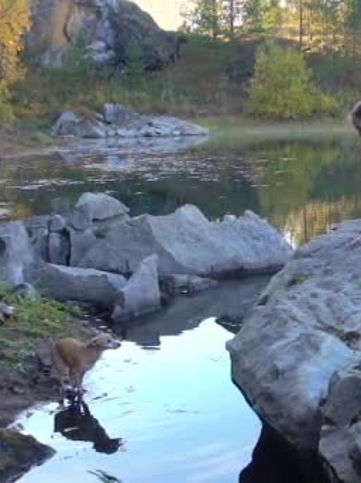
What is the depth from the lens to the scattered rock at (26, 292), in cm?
955.5
